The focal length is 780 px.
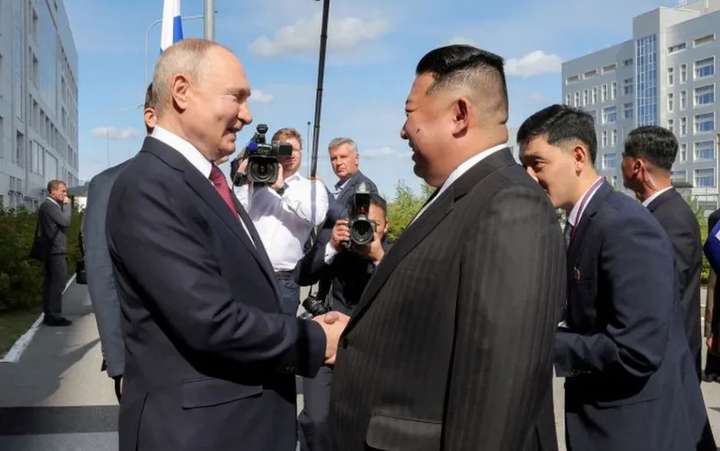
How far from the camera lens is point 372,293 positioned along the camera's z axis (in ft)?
6.68

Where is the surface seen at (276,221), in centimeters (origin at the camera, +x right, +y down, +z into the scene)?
(-57, -3, 533)

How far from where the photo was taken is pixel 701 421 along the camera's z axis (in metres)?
3.25

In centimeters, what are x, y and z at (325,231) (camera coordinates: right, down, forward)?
(-22, 4, 497)

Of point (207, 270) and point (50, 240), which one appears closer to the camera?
point (207, 270)

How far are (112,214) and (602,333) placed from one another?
1691 mm

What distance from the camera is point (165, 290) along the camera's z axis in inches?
86.8

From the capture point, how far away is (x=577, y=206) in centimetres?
295

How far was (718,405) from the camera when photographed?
717 centimetres

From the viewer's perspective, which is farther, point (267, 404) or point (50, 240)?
point (50, 240)

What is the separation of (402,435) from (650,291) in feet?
4.02

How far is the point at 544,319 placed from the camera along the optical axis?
1786 mm

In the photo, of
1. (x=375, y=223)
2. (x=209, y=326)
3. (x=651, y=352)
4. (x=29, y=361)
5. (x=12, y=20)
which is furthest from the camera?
(x=12, y=20)

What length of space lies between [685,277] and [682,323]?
54.1 inches

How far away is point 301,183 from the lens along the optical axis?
17.0 feet

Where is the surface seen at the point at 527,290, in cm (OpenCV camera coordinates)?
(38, 15, 175)

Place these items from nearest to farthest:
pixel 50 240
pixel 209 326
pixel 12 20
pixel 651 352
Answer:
pixel 209 326 < pixel 651 352 < pixel 50 240 < pixel 12 20

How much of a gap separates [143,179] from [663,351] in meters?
1.84

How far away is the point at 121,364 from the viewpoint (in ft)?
12.0

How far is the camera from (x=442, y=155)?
2.09 metres

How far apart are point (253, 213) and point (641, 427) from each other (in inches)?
124

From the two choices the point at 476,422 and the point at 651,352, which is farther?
the point at 651,352

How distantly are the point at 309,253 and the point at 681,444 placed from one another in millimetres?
2603
